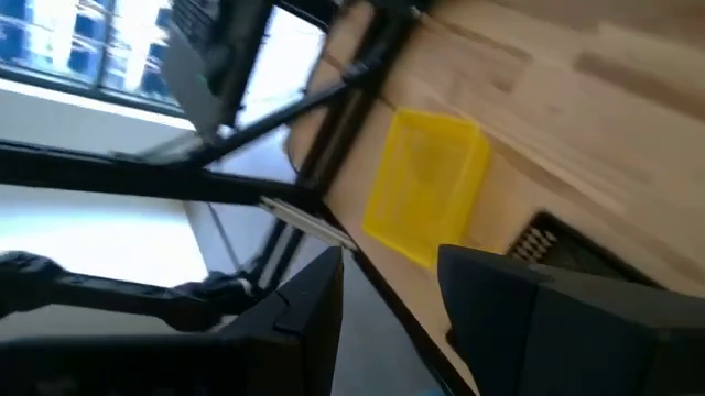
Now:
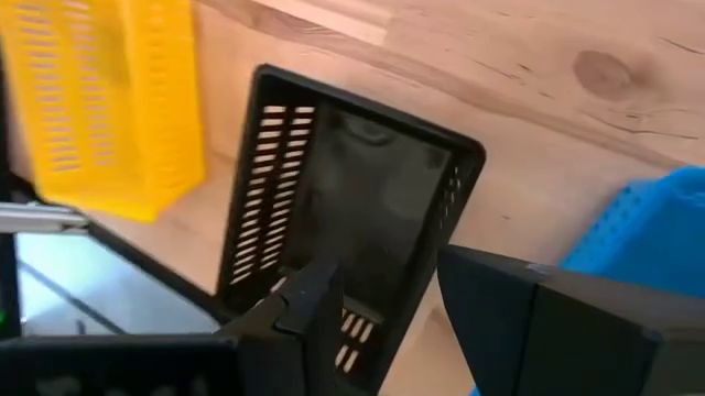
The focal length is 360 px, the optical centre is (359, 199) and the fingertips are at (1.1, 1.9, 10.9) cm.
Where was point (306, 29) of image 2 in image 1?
[567, 189]
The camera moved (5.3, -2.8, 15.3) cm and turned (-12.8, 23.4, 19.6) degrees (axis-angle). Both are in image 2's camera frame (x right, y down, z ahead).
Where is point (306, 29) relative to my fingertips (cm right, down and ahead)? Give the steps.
Same point in image 1: (567, 189)
Lens distortion: small
With the camera's turn undone = (567, 189) rotated by (12.8, -23.4, -19.6) degrees = (381, 73)
Parallax in x = 381 - 306 = 75 px
Pixels from centre = 381 - 359 = 22 px
Depth = (focal length · move right - pixels from centre · move ahead) / parallax = (360 · 5.3 - 22 · 15.3) / 75 = (1908 - 336.6) / 75 = 1571.4 / 75 = 21.0 cm
Right of the camera = (x - centre x) · depth / focal length = (306 - 359) · 21.0 / 360 = -3.1 cm
Down from the camera = (y - centre y) · depth / focal length = (29 - 199) · 21.0 / 360 = -9.9 cm
From the fingertips = (right, down, depth) - fingertips = (-3.1, -9.9, 21.0) - (1.1, 1.9, 10.9) = (-4.2, -11.8, 10.1) cm
Between the fingers? no
